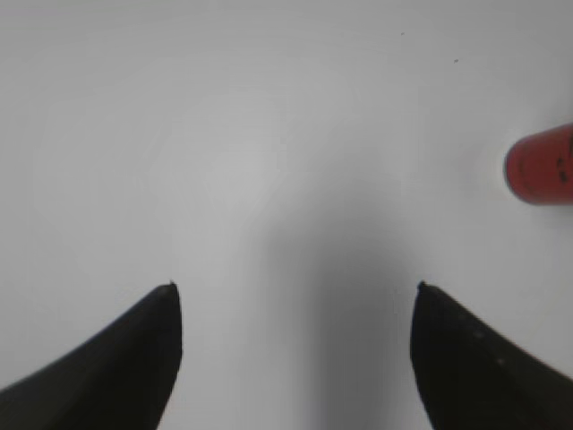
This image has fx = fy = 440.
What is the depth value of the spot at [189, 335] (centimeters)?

~35.2 centimeters

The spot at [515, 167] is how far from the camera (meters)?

~0.331 meters

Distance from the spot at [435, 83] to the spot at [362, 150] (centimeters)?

~8.0 centimeters

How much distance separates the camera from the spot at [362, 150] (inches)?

~14.0 inches

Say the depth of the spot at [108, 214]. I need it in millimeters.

~357 millimeters

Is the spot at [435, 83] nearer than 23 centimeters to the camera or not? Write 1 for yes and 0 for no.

0

